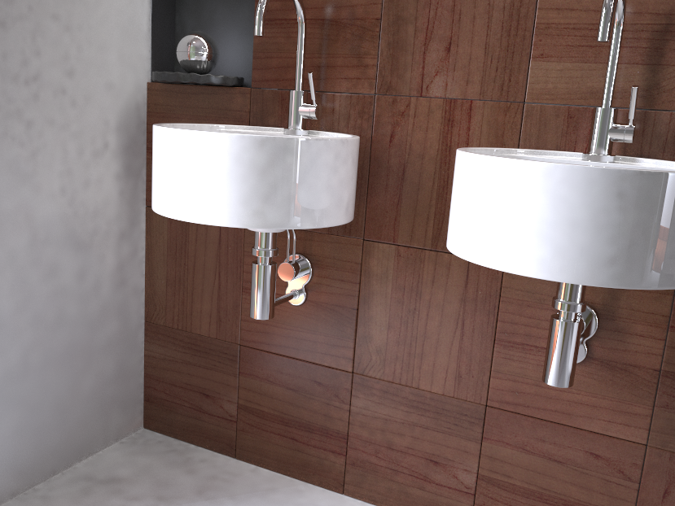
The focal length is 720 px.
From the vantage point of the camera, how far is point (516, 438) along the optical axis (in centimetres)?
154

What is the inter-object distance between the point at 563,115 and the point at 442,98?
0.80ft

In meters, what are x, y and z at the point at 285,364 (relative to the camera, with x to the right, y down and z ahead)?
(-0.13, 0.28, 1.77)

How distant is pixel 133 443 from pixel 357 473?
630 mm

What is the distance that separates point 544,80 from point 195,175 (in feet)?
2.25

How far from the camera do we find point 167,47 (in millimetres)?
1879

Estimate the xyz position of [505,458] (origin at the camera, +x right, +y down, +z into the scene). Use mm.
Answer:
(359, 441, 1553)

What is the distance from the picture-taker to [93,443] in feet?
6.03

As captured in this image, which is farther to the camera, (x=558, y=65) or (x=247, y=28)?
(x=247, y=28)

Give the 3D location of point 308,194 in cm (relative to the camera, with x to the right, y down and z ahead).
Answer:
(-5, -11, 131)

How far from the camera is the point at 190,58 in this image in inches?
66.4

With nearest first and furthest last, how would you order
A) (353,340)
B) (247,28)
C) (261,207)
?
1. (261,207)
2. (353,340)
3. (247,28)

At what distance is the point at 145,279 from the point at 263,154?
2.63 ft

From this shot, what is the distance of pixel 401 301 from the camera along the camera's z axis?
1.61 metres

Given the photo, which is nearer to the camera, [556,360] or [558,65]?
[556,360]

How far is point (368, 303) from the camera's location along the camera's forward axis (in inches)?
64.6

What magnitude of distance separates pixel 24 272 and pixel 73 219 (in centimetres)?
18

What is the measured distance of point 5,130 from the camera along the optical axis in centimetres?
146

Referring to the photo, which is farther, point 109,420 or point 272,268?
point 109,420

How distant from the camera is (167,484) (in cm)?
173

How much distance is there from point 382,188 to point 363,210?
7 cm

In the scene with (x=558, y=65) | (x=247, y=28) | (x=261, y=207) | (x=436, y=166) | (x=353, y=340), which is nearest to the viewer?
(x=261, y=207)

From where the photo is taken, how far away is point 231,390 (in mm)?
1854
